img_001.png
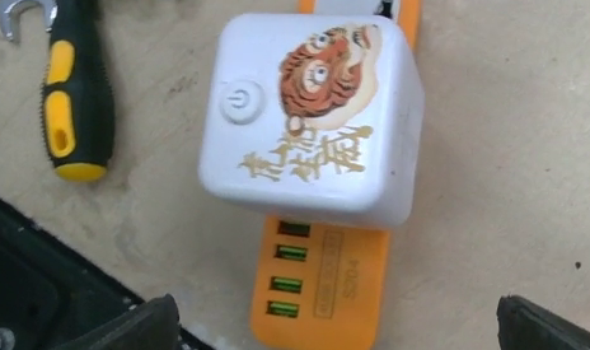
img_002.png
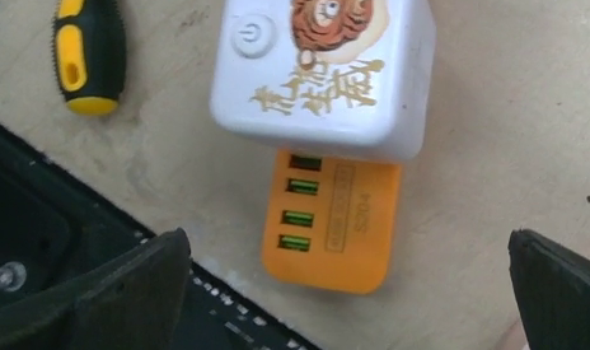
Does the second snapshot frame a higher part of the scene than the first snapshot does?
no
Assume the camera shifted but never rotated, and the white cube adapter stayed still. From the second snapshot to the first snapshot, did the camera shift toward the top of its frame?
yes
